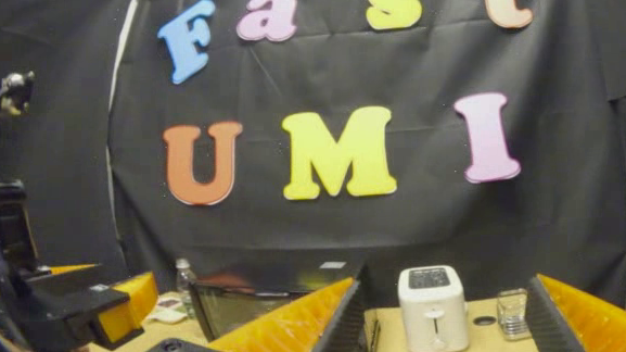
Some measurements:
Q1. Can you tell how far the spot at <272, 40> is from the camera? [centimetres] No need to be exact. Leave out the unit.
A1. 115

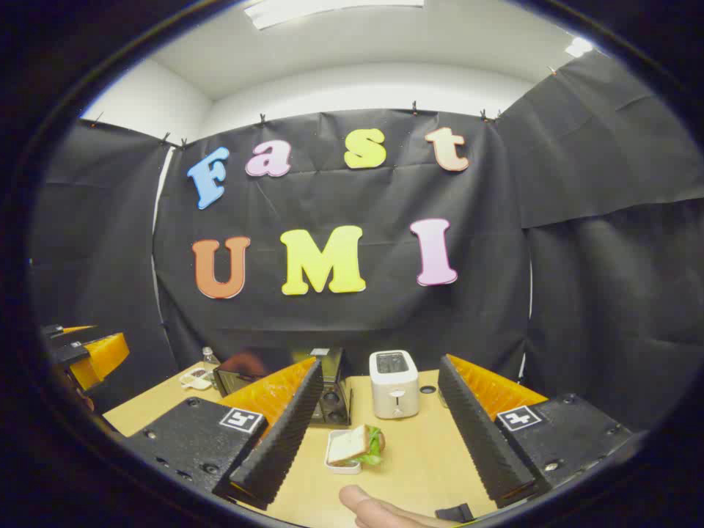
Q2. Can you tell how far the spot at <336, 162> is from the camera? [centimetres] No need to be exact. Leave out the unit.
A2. 96

